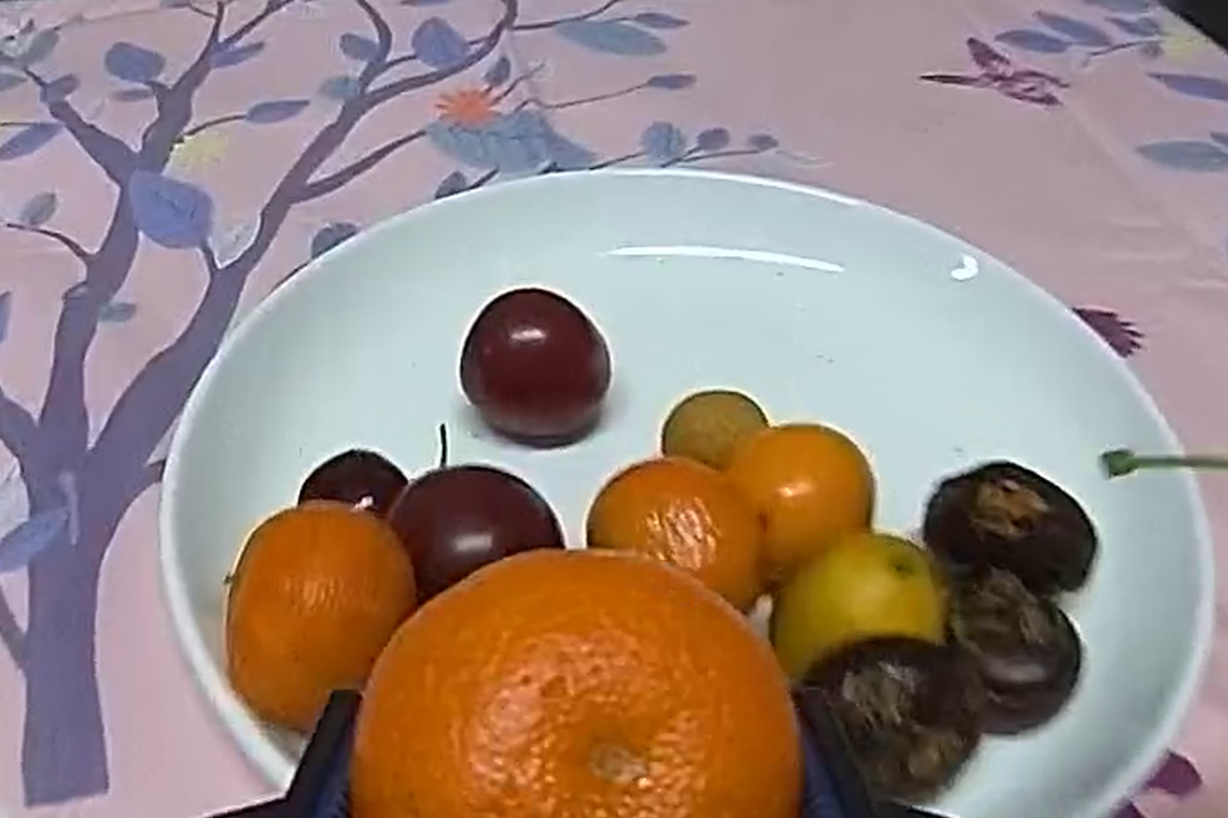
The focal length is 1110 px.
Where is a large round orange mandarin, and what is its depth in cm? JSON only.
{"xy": [573, 771], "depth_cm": 9.3}
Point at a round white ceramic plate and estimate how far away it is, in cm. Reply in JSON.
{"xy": [855, 315], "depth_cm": 33.6}
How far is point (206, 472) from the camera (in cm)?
25.9
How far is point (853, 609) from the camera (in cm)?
21.4
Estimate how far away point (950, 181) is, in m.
0.416
